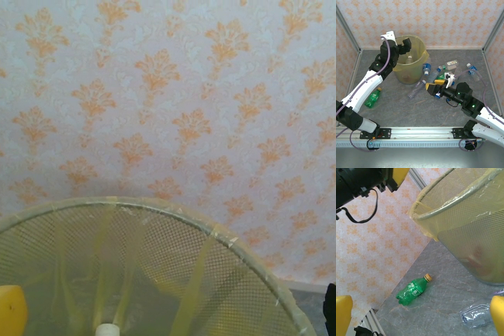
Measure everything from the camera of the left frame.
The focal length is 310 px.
> How far from the tips of my gripper is the bin at (x=235, y=256)? Measure in mm. Reply in plain English.
I estimate 194 mm.
